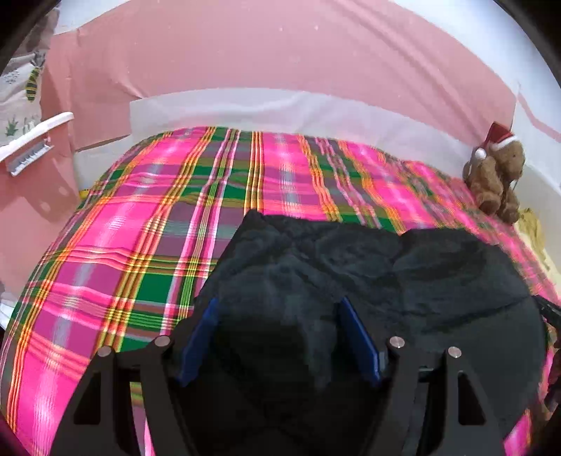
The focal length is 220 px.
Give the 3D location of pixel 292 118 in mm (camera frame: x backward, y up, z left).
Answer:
(-598, 386, -48)

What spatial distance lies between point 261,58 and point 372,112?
1.302ft

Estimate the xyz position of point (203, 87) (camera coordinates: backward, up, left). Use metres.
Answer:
(-0.509, 0.471, 0.225)

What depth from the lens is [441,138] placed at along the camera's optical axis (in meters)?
0.604

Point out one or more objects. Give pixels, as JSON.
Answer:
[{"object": "white handle", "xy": [35, 137]}, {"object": "large black fleecy garment", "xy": [368, 266]}, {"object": "pink wall", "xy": [263, 53]}]

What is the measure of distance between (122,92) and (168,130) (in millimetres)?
252

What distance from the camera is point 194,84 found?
499 mm

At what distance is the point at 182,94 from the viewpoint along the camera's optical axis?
513 mm

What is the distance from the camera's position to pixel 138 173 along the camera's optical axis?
1.148ft

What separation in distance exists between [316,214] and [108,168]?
1.678 ft

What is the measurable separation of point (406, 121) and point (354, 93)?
8.78 inches

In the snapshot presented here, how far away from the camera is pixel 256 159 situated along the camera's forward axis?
0.438m

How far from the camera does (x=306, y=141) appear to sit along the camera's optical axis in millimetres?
579

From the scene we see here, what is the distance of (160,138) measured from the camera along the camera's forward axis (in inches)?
19.82

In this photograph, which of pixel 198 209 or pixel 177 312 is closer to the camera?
pixel 177 312

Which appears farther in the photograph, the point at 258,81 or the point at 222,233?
the point at 258,81

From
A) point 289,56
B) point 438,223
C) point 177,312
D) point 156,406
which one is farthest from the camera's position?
point 289,56

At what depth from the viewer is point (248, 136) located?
21.85 inches
